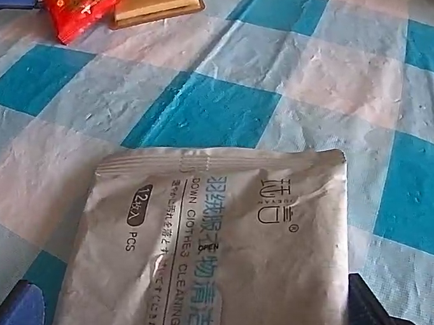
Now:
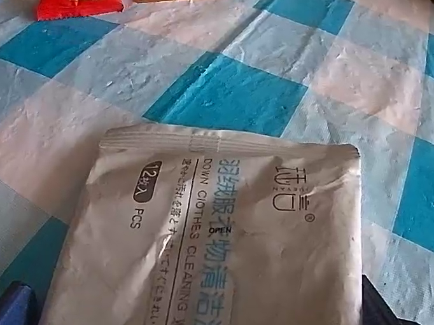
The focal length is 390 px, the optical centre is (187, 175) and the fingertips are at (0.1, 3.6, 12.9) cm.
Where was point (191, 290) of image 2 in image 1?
[183, 305]
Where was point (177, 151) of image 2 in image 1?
[168, 172]
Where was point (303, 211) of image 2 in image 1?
[287, 222]
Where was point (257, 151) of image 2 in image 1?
[244, 166]
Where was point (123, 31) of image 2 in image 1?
[101, 61]
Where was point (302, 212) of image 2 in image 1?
[286, 223]
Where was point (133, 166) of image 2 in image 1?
[127, 191]
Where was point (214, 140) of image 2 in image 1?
[203, 159]
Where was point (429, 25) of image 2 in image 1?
[408, 11]
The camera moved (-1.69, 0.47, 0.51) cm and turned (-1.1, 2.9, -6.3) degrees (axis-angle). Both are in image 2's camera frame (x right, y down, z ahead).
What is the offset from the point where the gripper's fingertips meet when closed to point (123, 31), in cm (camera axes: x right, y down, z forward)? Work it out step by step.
Same point in image 1: (101, 61)
Lens distortion: significant, but it mostly cancels in the depth
Corrected for the turn = (101, 61) rotated by (1.1, -2.9, 6.3) degrees = (93, 41)
Disparity in x = 93 - 123 = -30 px
Pixels from centre = 93 - 187 = -94 px
Depth = (focal length * move right - pixels from centre * move ahead) / disparity = (390 * (-1.69) - (-94) * 0.51) / (-30) = (-659.1 - (-47.94)) / (-30) = -611.16 / (-30) = 20.4 cm
Right of the camera ~ -3.5 cm
Down from the camera ~ -8.0 cm
Offset = (right, down, depth) - fingertips = (-3.5, -8.0, 20.4) - (0.1, 3.6, 12.9) = (-3.6, -11.6, 7.5) cm
Would closing now pinch that exact spot? no
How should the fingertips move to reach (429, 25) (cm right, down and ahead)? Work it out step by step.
Same point in image 1: (408, 11)
Lens distortion: too large to triangulate
Estimated depth ~ 21.9 cm
Right of the camera ~ 16.9 cm
Down from the camera ~ -10.4 cm
Offset = (right, down, depth) - fingertips = (16.9, -10.4, 21.9) - (0.1, 3.6, 12.9) = (16.8, -14.0, 9.0) cm
Would closing now pinch that exact spot? no
